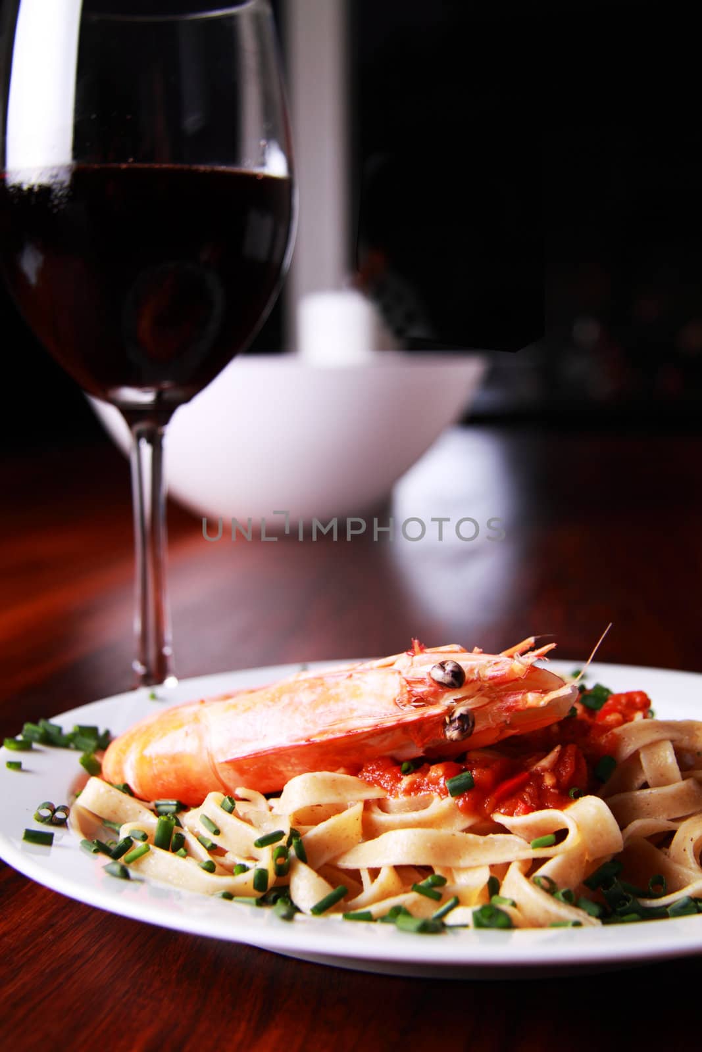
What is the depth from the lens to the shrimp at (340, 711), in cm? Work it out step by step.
Edge pixels: (101, 777), (571, 681)
True size across the view ≈ 12.2 cm
Apparent size = √((571 − 101)² + (777 − 681)²) = 480 px
Focal length ≈ 1730 px
Depth = focal length × true size / apparent size = 1730 × 12.2 / 480 = 44.0 cm
